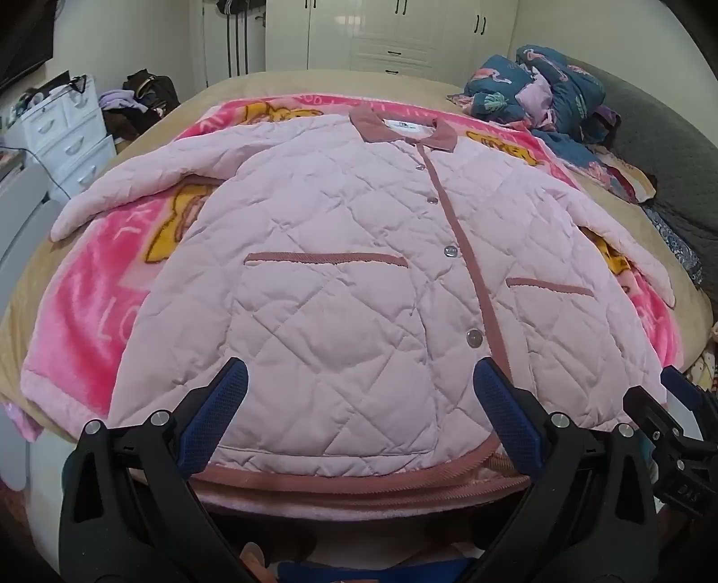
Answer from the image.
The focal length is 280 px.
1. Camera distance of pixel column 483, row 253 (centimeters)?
about 27.2 centimetres
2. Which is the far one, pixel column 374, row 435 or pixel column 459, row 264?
pixel column 459, row 264
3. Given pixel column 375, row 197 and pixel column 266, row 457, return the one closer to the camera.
pixel column 266, row 457
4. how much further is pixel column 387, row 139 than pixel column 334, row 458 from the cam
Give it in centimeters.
about 30.4 centimetres
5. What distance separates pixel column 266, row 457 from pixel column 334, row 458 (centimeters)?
about 4.3 centimetres
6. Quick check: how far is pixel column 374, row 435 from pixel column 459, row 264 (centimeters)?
about 17.6 centimetres
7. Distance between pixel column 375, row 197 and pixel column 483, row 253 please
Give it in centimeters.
about 14.1 centimetres
